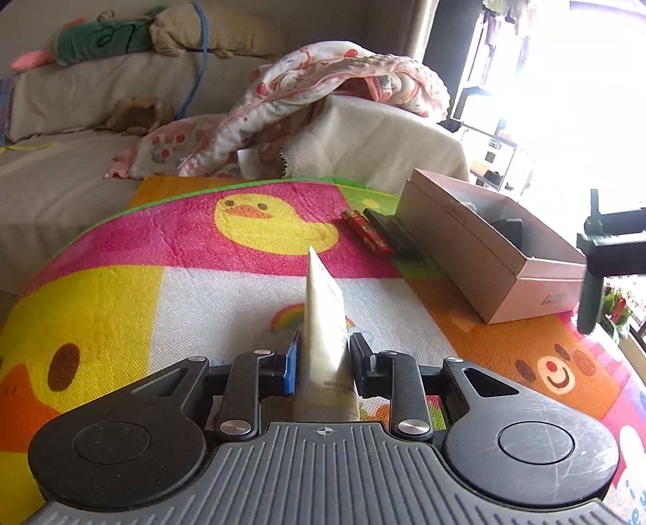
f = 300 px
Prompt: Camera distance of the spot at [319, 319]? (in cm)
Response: 13.8cm

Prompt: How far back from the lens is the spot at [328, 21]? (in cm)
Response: 84.5cm

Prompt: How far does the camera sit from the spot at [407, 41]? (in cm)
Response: 62.8cm

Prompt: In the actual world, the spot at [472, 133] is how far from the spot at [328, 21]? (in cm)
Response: 197.6cm

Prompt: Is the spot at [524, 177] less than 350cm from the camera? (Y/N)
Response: Y

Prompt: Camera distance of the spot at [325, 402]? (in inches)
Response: 4.1in

